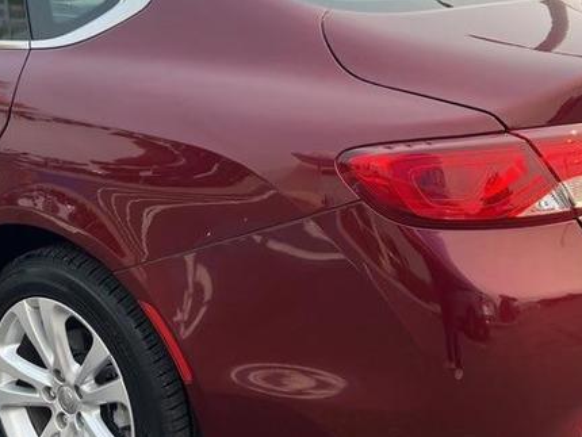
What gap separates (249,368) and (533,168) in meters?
0.67

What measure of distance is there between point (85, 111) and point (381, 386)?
88 centimetres

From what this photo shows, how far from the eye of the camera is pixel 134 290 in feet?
6.94

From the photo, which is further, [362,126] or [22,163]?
[22,163]

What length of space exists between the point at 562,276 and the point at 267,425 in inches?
25.4

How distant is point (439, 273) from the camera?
1.78 metres

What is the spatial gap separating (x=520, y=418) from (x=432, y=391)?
160mm

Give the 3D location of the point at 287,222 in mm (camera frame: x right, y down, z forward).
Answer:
(-8, 7, 1886)

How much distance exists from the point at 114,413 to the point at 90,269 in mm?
378

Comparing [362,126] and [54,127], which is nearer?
[362,126]

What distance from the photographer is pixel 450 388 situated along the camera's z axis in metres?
1.82

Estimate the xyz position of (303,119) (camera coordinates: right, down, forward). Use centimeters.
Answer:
(2, -19, 190)

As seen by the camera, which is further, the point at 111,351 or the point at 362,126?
the point at 111,351

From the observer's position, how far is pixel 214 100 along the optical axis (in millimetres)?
2024

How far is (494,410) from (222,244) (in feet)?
1.93

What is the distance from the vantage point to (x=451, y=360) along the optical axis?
180 centimetres

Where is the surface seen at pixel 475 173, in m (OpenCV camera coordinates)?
(0.32, -0.08, 1.79)

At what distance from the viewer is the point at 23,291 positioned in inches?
93.1

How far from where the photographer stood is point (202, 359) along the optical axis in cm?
205

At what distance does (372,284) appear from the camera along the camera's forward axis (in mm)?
1822

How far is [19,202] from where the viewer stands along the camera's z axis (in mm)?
2291
